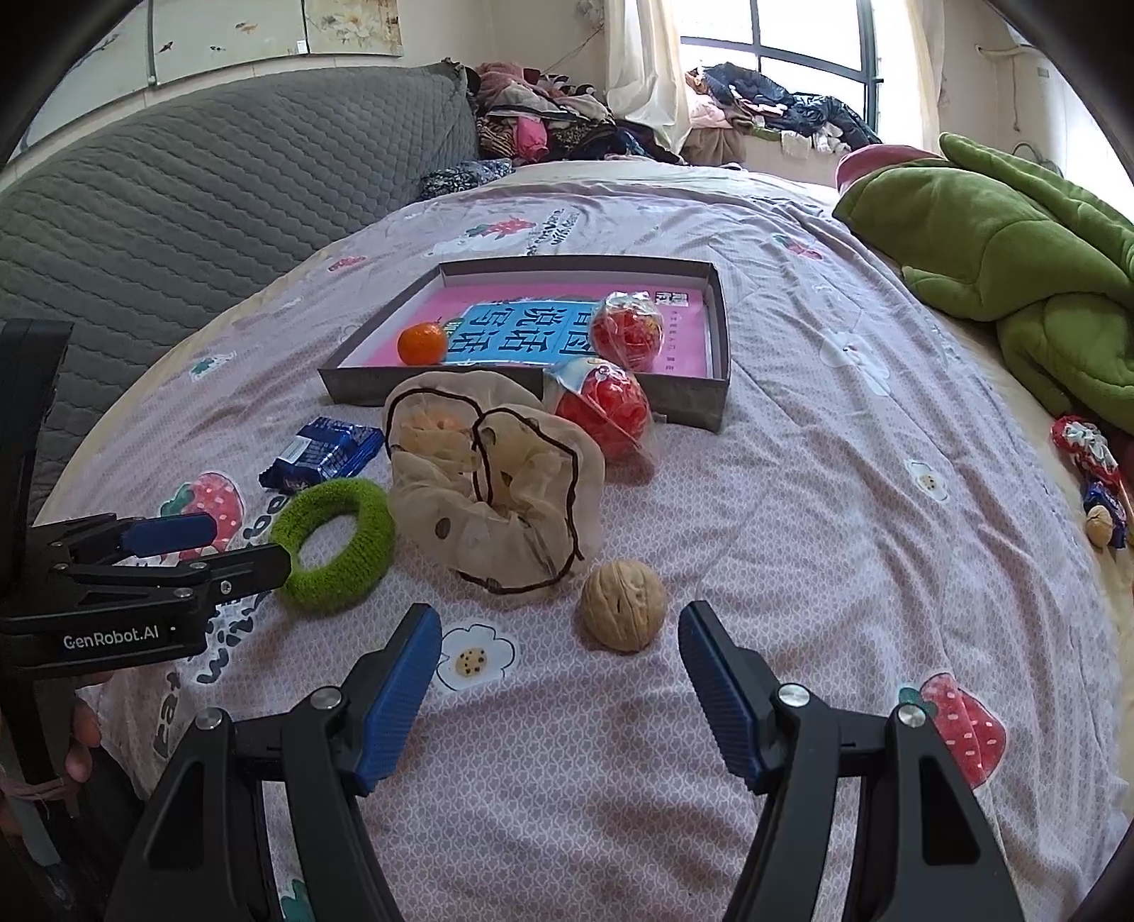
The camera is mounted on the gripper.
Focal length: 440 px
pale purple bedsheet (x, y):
(x=815, y=496)
